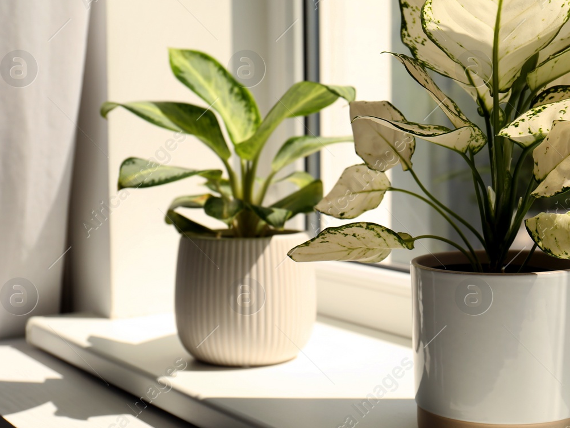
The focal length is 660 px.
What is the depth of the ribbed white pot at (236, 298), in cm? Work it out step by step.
Endpoints: (174, 298), (316, 298)
Actual size ≈ 17.5 cm
Size in the image = 316 - 174 = 142 px
Depth = focal length * actual size / size in the image = 660 * 17.5 / 142 = 81.3 cm
